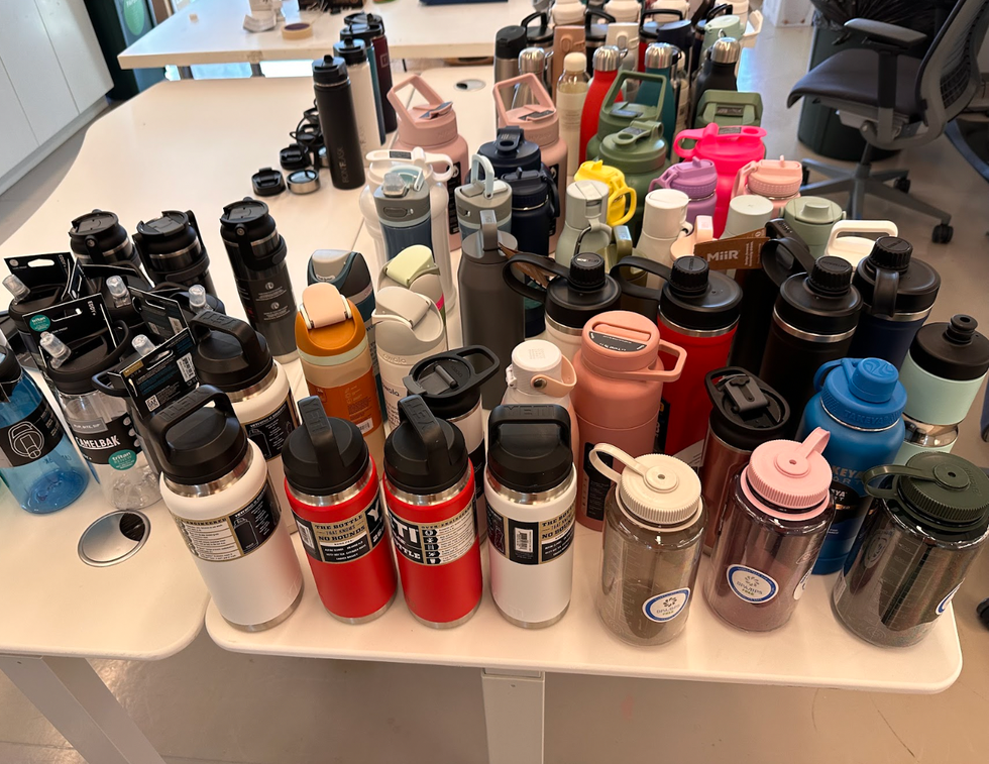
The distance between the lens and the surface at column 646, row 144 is 1.526 metres.
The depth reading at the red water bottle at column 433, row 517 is 0.964 metres.
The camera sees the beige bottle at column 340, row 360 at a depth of 1.113 metres.
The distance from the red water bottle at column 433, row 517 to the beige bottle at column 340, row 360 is 0.247 metres.
